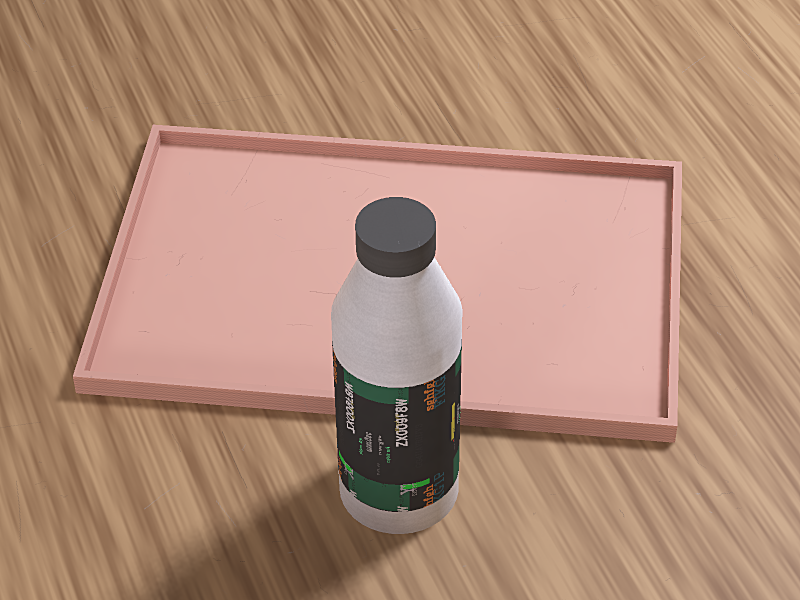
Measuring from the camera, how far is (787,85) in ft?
3.280

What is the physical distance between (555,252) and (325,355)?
127mm

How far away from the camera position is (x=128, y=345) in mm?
868

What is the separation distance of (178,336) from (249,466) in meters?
0.083

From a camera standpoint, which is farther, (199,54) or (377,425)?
(199,54)

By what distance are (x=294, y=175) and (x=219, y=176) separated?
0.037 metres

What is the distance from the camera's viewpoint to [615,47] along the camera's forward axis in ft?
3.357

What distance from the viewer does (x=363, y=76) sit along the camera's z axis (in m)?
1.008

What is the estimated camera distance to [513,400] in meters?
0.843

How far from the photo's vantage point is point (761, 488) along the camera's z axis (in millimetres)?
811

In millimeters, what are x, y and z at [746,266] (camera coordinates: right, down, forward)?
(165, -16, 905)

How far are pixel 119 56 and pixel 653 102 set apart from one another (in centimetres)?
28.6

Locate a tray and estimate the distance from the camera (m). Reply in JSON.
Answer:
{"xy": [282, 248], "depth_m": 0.912}

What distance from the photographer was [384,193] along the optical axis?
3.080 feet

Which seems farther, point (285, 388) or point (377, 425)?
point (285, 388)

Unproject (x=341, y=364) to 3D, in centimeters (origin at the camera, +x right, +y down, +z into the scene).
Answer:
(-2.3, 2.5, 73.8)

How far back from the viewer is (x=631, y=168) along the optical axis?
94.3 centimetres

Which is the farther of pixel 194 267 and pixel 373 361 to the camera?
pixel 194 267
